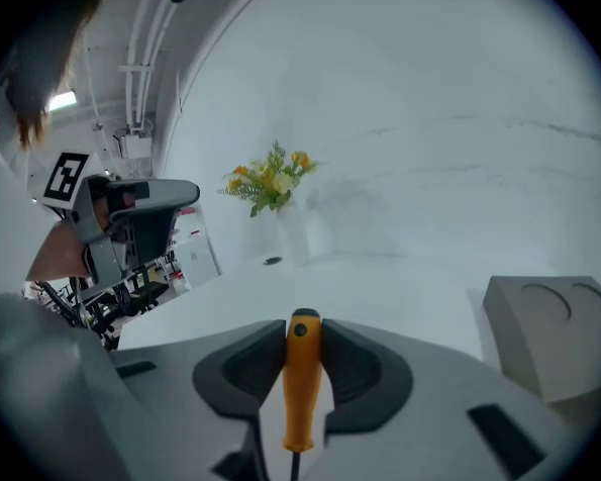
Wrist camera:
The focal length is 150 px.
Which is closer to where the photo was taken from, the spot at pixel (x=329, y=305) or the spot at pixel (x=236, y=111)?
The spot at pixel (x=329, y=305).
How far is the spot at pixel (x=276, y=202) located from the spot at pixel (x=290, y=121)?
About 27.1 cm.
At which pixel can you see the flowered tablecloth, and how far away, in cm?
I don't see any flowered tablecloth in this image.
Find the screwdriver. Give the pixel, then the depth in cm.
(x=301, y=382), 8.7 cm
